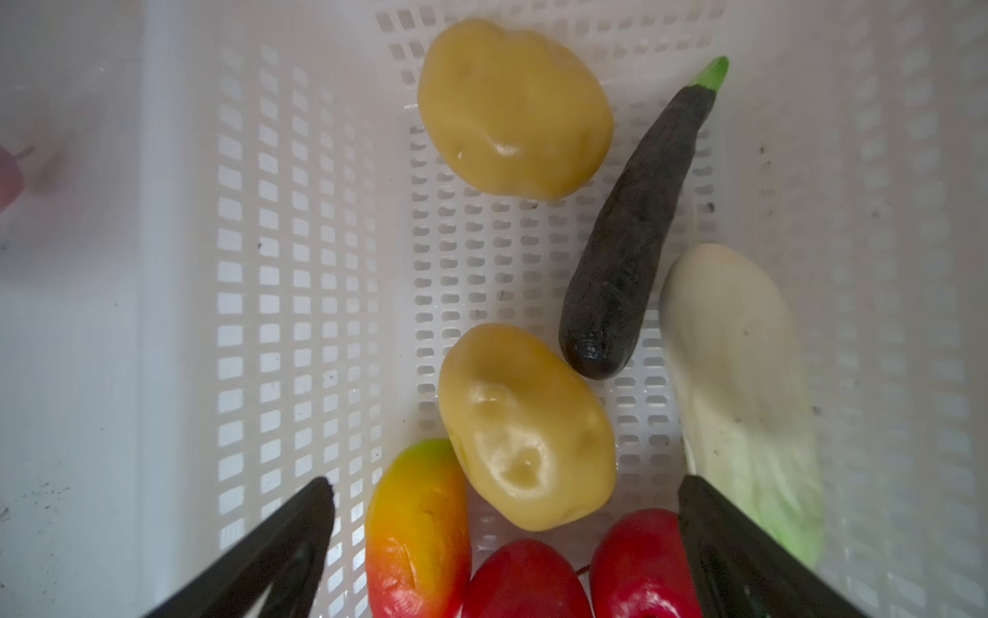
Distance from the fingertips to the white perforated plastic basket seen at [327, 256]: 116 mm.
Compared with the jaws, the dark eggplant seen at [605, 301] is off to the right.
To line up on the glossy yellow-tan potato seen at [512, 101], the camera view shows the gripper should go up.
Only counting the approach direction, the dark eggplant is forward of the fingertip plane by 75 mm.
